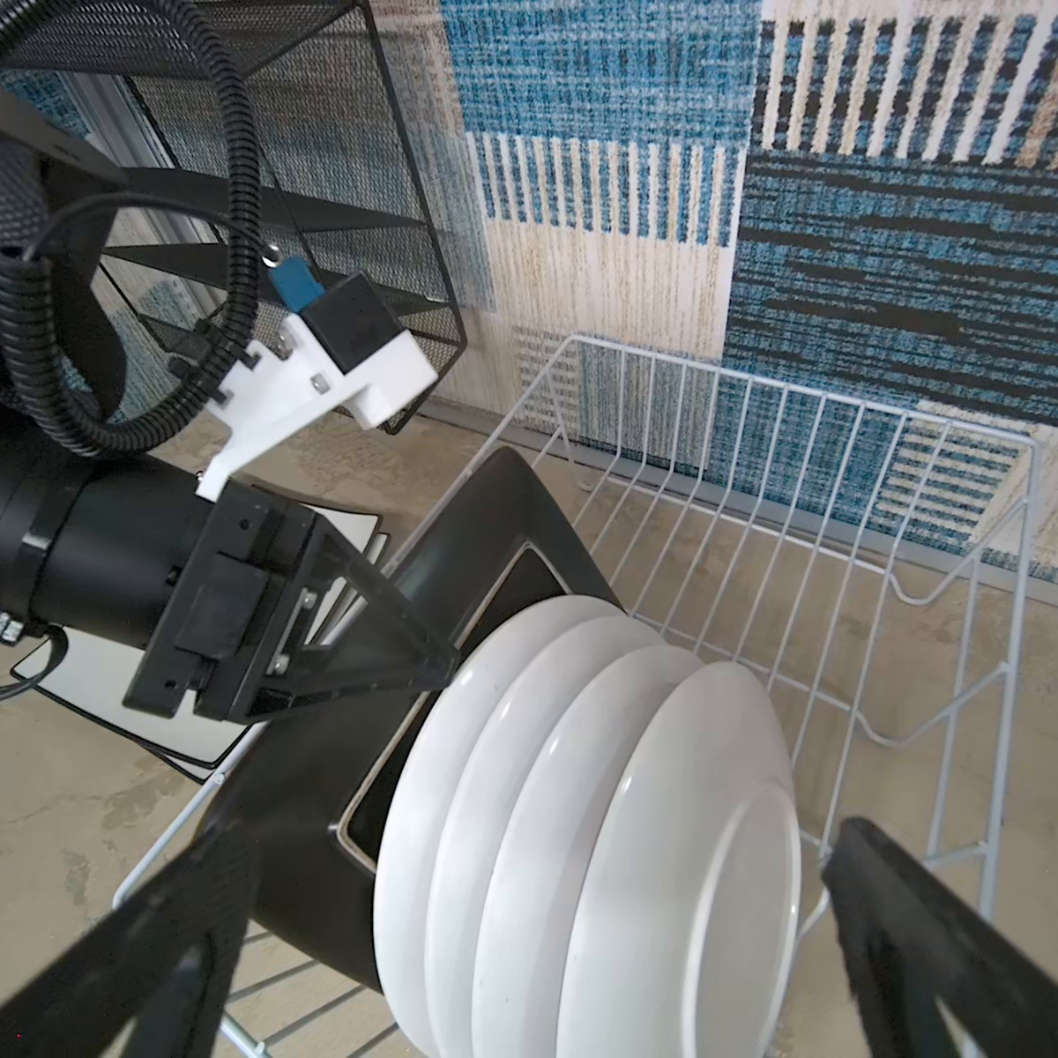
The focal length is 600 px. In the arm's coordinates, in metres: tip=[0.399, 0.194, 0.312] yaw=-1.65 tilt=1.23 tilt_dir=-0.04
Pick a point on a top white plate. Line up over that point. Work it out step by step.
Top white plate: at (460, 711)
Going straight down, the gripper lands at: (586, 988)
Offset right in the picture ≈ -0.043 m
Offset up in the picture ≈ 0.082 m
Picture right, in the arm's axes = (cos(yaw), sin(yaw)) = (cos(-1.65), sin(-1.65)) = (-0.079, -0.997)
Picture up, in the arm's axes = (-sin(yaw), cos(yaw)) = (0.997, -0.079)
Move = offset right × picture right + offset up × picture up = -0.043 × (-0.079, -0.997) + 0.082 × (0.997, -0.079) = (0.085, 0.036) m
Target = tip + move = (0.399, 0.194) + (0.085, 0.036) = (0.484, 0.230) m
Distance to move = √(0.085² + 0.036²) = 0.092 m
Lined up to begin with (within 0.02 m)? 0.092 ≥ 0.02, so no
